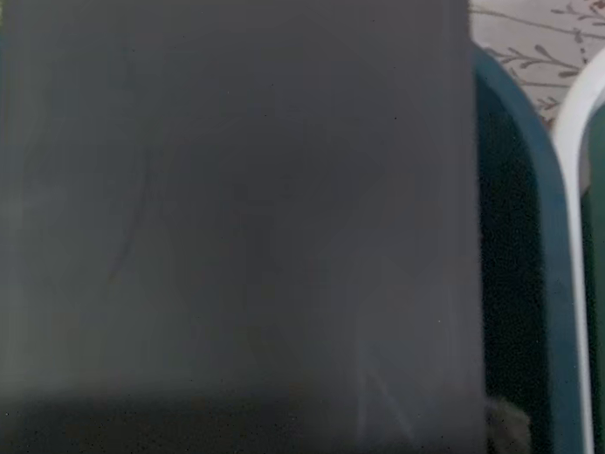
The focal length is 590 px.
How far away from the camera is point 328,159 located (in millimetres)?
87

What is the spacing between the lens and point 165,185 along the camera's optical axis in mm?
84

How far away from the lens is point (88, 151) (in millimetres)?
81

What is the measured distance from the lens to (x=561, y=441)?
0.116m

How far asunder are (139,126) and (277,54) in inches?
0.89

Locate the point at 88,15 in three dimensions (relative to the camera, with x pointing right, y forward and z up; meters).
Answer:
(-0.030, 0.077, 0.028)

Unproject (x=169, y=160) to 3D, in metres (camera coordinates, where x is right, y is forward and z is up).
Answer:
(-0.020, 0.083, 0.009)

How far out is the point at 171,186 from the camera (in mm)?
84

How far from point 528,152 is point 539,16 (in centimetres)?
11.7

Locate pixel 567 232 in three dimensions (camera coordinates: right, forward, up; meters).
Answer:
(0.052, 0.126, 0.000)

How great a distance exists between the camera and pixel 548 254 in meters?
0.124

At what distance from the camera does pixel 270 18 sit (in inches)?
3.31

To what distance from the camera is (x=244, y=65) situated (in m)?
0.084

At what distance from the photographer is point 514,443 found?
9.3 centimetres
